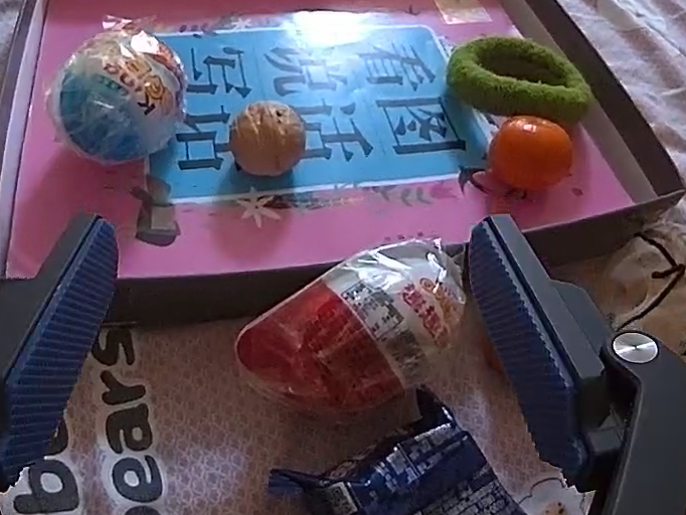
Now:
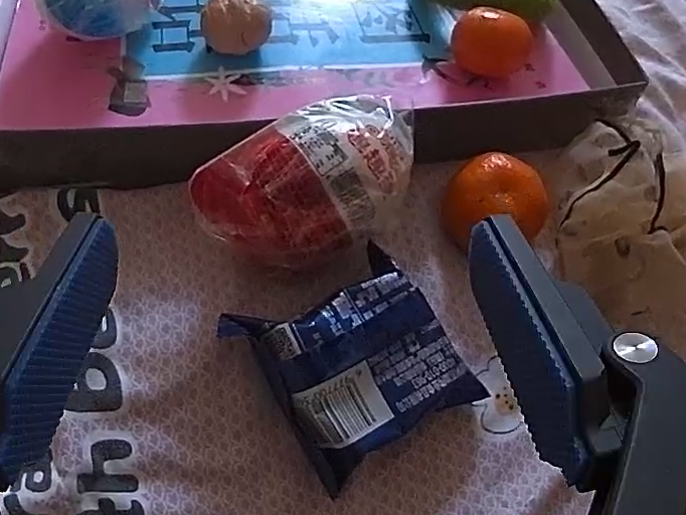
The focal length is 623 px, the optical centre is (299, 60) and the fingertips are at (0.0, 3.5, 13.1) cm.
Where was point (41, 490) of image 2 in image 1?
out of view
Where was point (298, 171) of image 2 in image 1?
[353, 335]
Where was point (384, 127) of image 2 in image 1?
[438, 278]
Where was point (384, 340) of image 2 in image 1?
[438, 490]
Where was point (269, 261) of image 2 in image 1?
[319, 414]
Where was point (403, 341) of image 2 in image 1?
[456, 488]
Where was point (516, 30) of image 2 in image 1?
[557, 142]
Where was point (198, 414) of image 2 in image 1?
out of view
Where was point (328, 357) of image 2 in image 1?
[383, 512]
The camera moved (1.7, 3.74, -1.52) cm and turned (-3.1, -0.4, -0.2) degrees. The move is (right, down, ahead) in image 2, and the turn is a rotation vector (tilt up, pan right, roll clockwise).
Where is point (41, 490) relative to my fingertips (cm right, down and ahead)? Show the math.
Same point in image 1: out of view, so can't triangulate
Depth by eye: about 14.1 cm
Right of the camera: about -7.7 cm
Down from the camera: about 12.8 cm
Offset = (right, down, depth) - fingertips = (-7.7, 12.8, 14.1) - (0.0, 3.5, 13.1) = (-7.7, 9.3, 1.0) cm
Between the fingers? no
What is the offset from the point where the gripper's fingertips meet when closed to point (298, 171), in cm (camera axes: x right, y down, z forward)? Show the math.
Same point in image 1: (353, 335)
Lens distortion: too large to triangulate
Depth by eye: about 18.9 cm
Right of the camera = (x - centre x) * depth / focal length = (298 - 299) * 18.9 / 623 = 0.0 cm
Down from the camera = (y - centre y) * depth / focal length = (171 - 60) * 18.9 / 623 = 3.4 cm
Offset = (right, down, depth) - fingertips = (0.0, 3.4, 18.9) - (0.0, 3.5, 13.1) = (0.0, -0.1, 5.8) cm
Between the fingers? no
